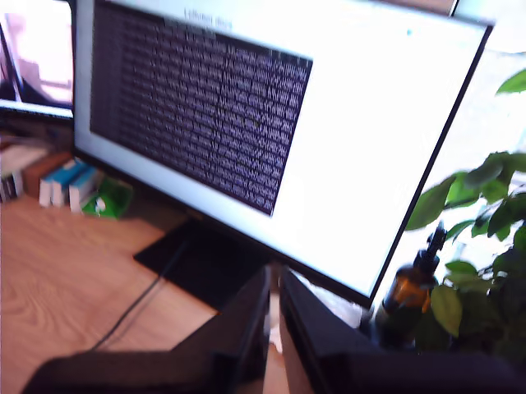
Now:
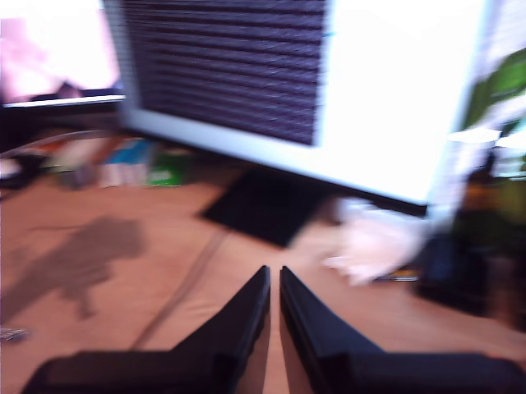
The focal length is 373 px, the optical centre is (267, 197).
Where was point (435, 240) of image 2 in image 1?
[369, 327]
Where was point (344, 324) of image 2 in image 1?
on the gripper
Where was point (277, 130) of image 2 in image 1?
[237, 190]
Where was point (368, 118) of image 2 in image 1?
[329, 201]
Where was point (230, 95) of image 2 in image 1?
[195, 145]
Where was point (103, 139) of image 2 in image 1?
[43, 152]
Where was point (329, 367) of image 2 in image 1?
on the gripper
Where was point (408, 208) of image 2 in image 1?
[351, 296]
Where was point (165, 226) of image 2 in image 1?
[91, 263]
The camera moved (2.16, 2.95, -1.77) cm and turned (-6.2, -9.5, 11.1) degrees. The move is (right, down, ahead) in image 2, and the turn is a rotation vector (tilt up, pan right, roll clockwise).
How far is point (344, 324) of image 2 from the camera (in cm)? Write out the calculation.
In image 1: it moves with the camera, so can't triangulate
Estimated depth: about 9.0 cm
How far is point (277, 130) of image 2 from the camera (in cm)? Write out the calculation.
In image 1: (237, 190)
Lens distortion: small
Corrected for the turn = (237, 190) rotated by (6.2, 9.5, -11.1) degrees = (294, 150)
Disparity in y = 150 - 130 = 20 px
Pixels from centre = 150 - 197 = -47 px
Depth = (focal length * move down - pixels from centre * move ahead) / disparity = (373 * 2.95 - (-47) * (-1.77)) / 20 = (1100.35 - 83.19) / 20 = 1017.16 / 20 = 50.9 cm
